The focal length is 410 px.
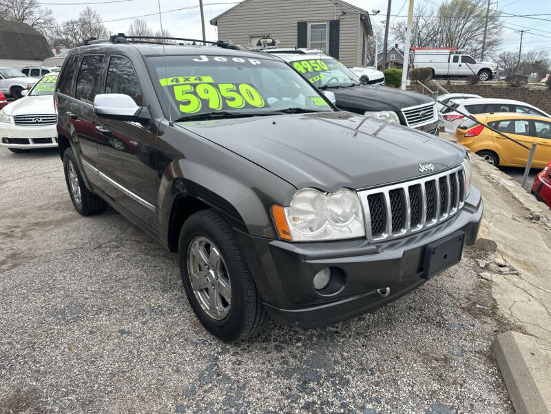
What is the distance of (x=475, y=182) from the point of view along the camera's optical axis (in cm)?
675

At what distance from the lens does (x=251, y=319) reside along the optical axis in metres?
2.26

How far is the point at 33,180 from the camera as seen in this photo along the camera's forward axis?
21.8 ft

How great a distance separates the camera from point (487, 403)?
217cm

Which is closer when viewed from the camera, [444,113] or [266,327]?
[266,327]

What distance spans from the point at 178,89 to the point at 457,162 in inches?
78.7

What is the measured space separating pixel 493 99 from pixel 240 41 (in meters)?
15.3

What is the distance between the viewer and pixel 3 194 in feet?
19.4

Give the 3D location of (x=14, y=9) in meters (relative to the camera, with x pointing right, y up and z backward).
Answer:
(-33.74, 25.54, -53.31)

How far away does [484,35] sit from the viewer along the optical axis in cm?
5000

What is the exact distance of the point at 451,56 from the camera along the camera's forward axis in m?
32.5

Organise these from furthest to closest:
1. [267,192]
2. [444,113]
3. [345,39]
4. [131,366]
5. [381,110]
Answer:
1. [345,39]
2. [444,113]
3. [381,110]
4. [131,366]
5. [267,192]

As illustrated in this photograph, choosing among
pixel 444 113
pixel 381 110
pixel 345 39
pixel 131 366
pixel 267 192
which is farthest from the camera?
pixel 345 39

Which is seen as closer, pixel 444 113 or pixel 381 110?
pixel 381 110

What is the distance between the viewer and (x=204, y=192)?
90.2 inches

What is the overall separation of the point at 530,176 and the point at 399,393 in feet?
32.6

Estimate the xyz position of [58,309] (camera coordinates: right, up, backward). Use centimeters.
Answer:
(-158, -74, -300)

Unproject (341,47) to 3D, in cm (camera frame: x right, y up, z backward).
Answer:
(352, 840, -2180)

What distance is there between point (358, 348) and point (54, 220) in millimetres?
3927

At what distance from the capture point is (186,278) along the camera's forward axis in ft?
8.95

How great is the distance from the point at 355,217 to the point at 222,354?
1.20 metres

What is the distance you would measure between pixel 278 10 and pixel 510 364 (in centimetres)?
2318

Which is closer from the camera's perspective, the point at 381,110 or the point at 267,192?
the point at 267,192
